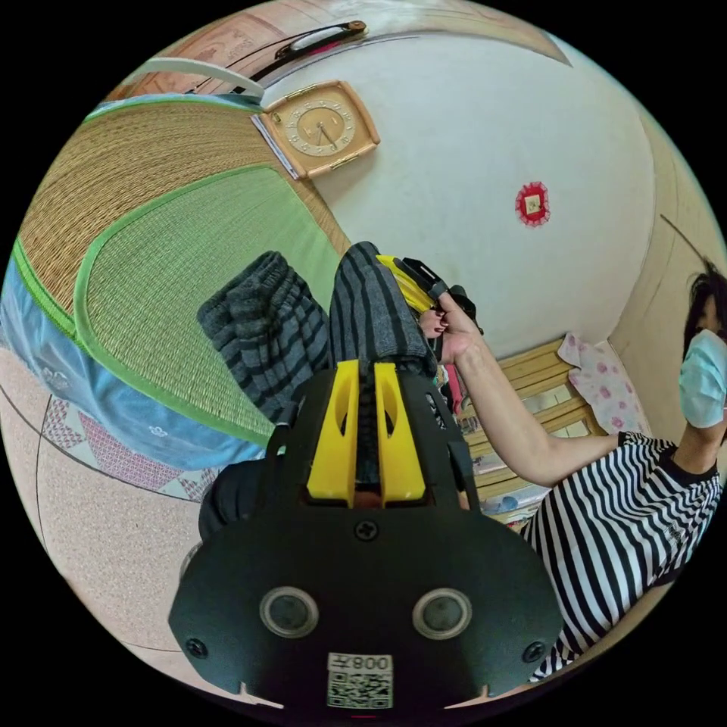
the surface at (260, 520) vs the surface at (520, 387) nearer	the surface at (260, 520)
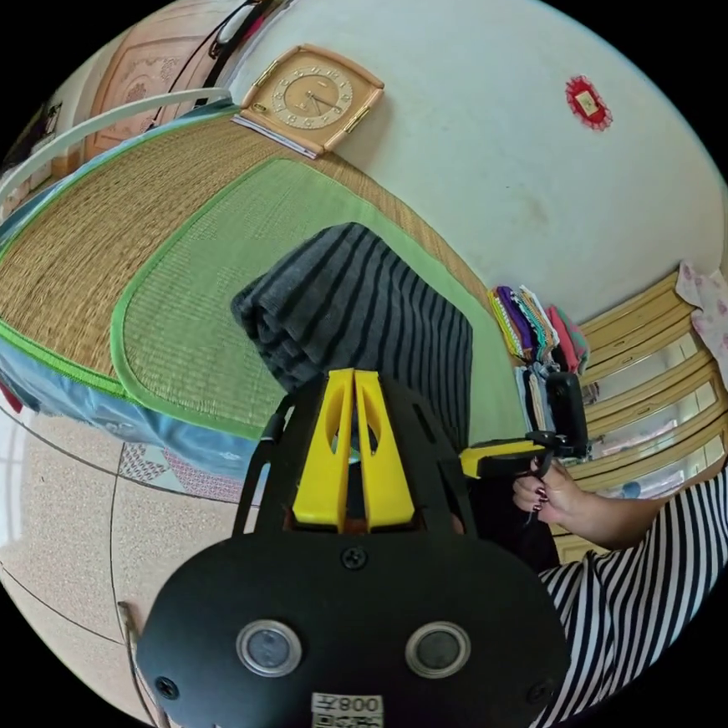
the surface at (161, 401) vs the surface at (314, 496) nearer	the surface at (314, 496)
